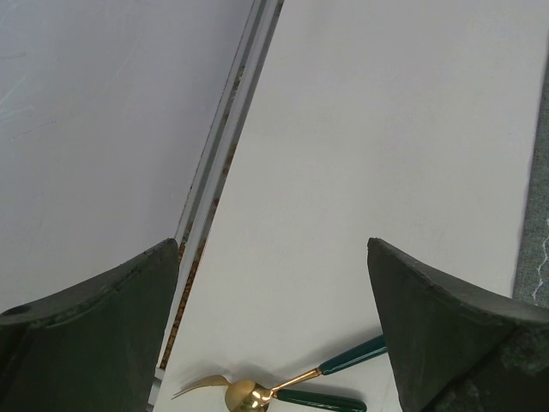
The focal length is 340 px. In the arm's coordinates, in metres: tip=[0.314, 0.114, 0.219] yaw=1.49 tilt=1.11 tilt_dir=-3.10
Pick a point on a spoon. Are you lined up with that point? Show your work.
Spoon: at (244, 395)
Where the gripper would land if it went straight down: (323, 265)
Error right in the image: about -0.082 m
Error up in the image: about -0.125 m
Image right, in the arm's axes = (cos(yaw), sin(yaw)) = (cos(1.49), sin(1.49)) = (0.081, 0.997)
Image up, in the arm's axes = (-sin(yaw), cos(yaw)) = (-0.997, 0.081)
Move = error right * image right + error up * image up = -0.082 * (0.081, 0.997) + (-0.125) * (-0.997, 0.081) = (0.118, -0.092) m
New position = tip + move = (0.314, 0.114) + (0.118, -0.092) = (0.432, 0.022) m
Distance to move = sqrt(0.118^2 + (-0.092)^2) = 0.150 m
Lined up (within 0.02 m)? 0.150 >= 0.02, so no
